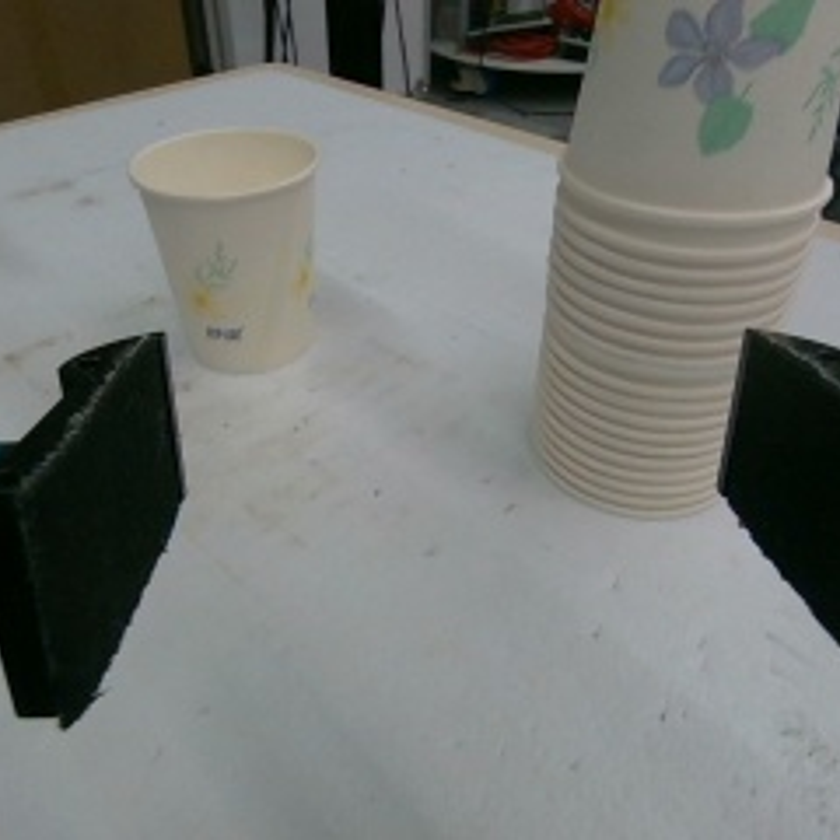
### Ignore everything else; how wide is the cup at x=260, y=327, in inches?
2.1 in.

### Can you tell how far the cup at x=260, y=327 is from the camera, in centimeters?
29.9 cm.

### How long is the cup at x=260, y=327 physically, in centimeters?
9.8 cm.

